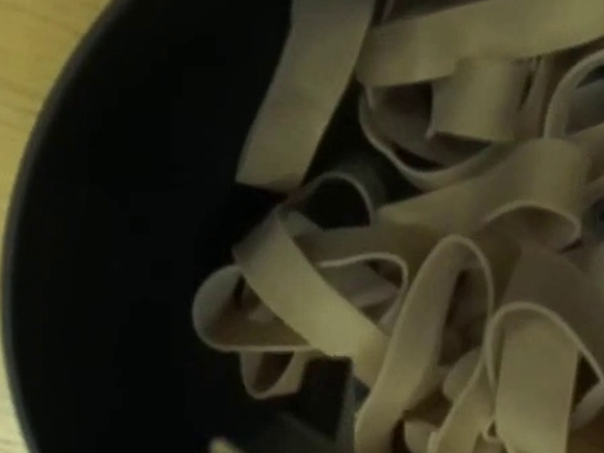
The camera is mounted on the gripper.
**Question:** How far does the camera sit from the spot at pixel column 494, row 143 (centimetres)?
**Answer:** Approximately 18.9 centimetres.

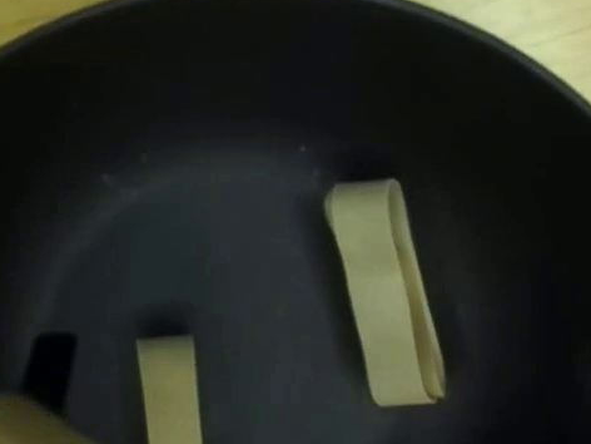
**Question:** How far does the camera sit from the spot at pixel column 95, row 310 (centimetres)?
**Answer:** Approximately 21.8 centimetres.

